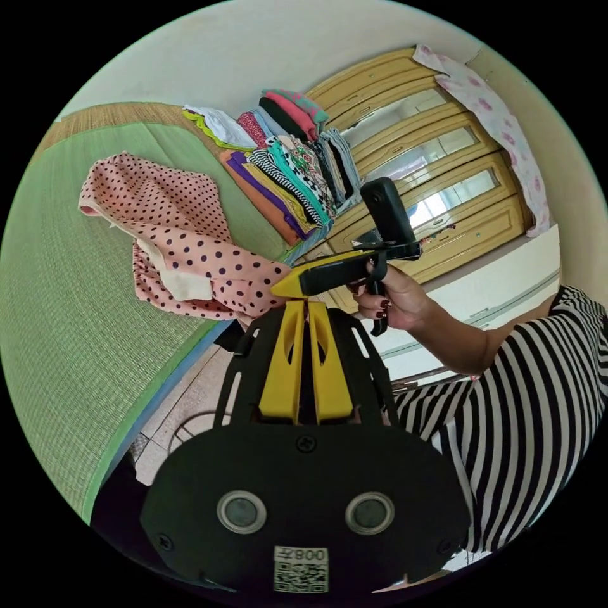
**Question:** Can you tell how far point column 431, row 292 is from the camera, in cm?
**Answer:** I'd estimate 121.6 centimeters.

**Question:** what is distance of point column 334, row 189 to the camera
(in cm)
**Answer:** 72.1 centimeters.

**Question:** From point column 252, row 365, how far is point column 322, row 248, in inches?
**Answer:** I get 49.1 inches.

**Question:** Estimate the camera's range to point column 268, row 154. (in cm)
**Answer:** Close to 43.9 centimeters.

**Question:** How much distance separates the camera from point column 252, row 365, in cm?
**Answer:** Roughly 7.7 centimeters.

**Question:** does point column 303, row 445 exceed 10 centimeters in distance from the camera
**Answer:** No

